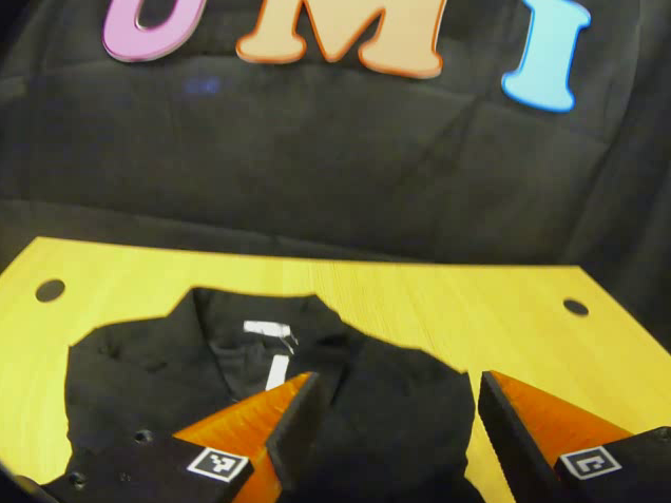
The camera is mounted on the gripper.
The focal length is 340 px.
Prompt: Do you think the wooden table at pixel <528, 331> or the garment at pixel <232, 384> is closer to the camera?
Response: The garment

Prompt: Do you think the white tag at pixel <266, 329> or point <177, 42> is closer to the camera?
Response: The white tag at pixel <266, 329>

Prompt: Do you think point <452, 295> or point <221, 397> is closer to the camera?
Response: Point <221, 397>

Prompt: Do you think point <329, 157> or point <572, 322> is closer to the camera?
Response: Point <572, 322>

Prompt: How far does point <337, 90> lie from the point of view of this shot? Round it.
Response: 46 cm

